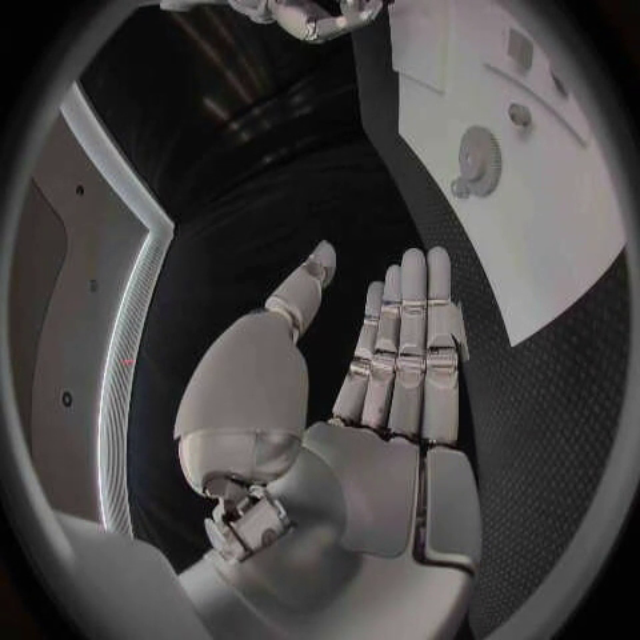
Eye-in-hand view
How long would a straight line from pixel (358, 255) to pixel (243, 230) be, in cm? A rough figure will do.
68
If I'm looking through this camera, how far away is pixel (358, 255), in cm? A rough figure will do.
74
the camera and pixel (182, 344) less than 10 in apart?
no
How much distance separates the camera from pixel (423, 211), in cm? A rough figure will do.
29
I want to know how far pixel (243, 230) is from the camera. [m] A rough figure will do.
0.96
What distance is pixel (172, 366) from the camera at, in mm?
763
